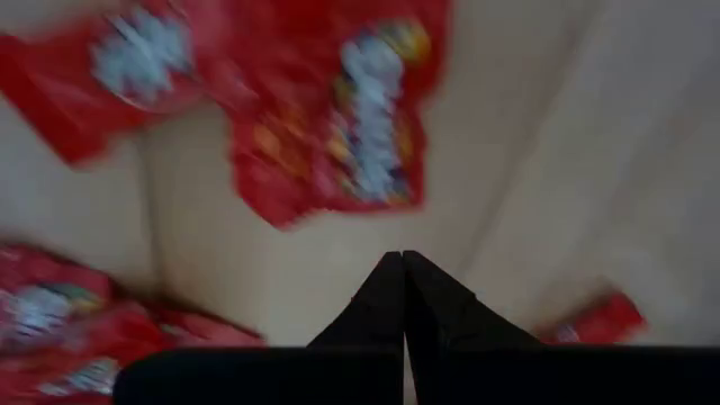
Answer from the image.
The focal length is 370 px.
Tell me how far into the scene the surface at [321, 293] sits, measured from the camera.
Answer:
roughly 16.8 centimetres
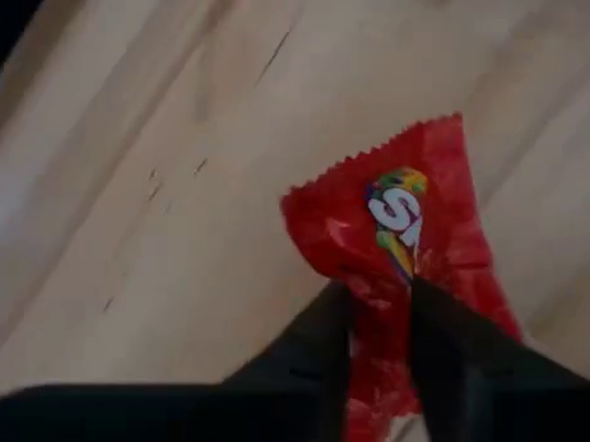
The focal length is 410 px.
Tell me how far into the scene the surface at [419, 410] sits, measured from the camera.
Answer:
roughly 10.1 centimetres
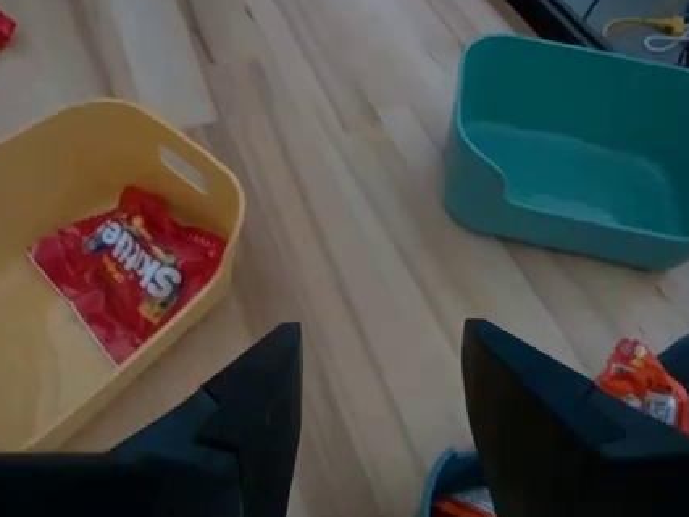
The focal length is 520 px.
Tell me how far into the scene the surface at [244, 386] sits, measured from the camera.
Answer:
roughly 7.6 centimetres
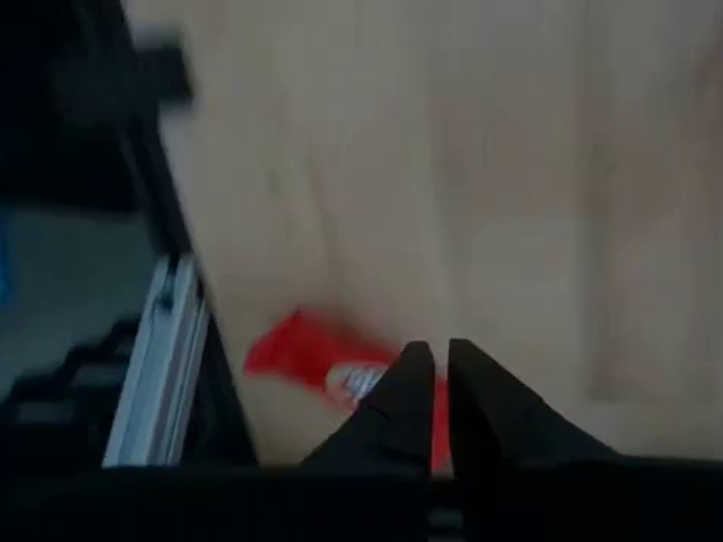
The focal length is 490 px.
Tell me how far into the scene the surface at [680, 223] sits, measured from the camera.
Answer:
roughly 15.0 centimetres
